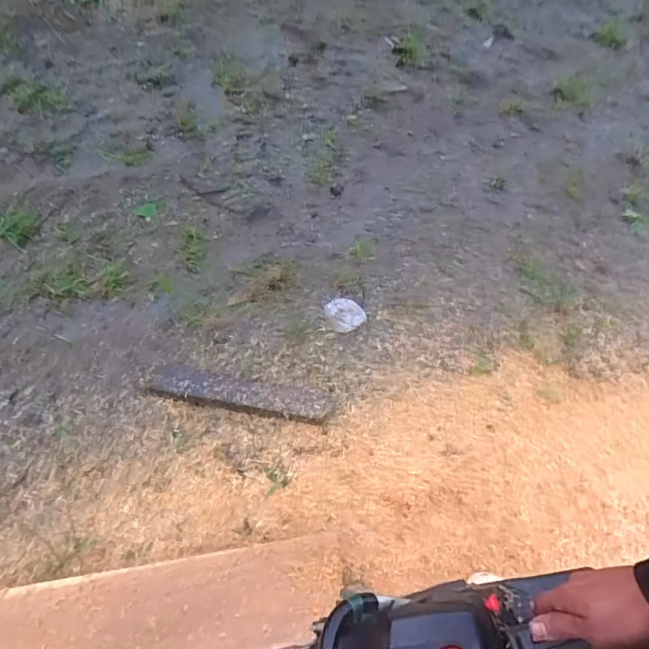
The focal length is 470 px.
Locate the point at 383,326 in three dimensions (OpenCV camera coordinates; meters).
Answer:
(0.201, 0.007, 1.612)

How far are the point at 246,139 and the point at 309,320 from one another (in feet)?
3.21

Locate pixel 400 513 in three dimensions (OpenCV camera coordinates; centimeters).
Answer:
(20.2, 50.3, 125.7)

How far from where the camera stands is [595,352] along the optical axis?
1.75 m

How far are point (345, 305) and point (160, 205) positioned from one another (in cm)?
81.3

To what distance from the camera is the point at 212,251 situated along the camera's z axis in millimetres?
1718

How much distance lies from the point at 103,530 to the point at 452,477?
91.8cm

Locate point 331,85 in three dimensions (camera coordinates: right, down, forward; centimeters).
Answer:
(3.8, -126.5, 250.7)

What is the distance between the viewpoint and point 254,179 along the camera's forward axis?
6.406 feet

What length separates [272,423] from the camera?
4.555 feet

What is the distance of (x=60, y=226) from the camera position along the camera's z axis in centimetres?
166.8

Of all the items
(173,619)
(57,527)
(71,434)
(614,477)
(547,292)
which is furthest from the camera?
(547,292)

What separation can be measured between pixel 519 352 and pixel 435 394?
36.8 cm

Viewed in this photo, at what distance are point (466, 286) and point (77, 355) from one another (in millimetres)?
1350

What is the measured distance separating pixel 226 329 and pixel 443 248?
3.007 feet

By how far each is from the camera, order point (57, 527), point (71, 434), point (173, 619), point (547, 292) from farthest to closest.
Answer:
point (547, 292) > point (71, 434) > point (57, 527) > point (173, 619)

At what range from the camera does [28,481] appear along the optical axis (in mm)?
1211

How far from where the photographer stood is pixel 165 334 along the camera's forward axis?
1.48 metres

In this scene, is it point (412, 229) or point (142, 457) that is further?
point (412, 229)

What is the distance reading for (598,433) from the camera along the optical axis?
153.9 cm

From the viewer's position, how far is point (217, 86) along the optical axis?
232.1 cm

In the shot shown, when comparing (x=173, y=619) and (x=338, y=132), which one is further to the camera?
(x=338, y=132)

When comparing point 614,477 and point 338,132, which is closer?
point 614,477
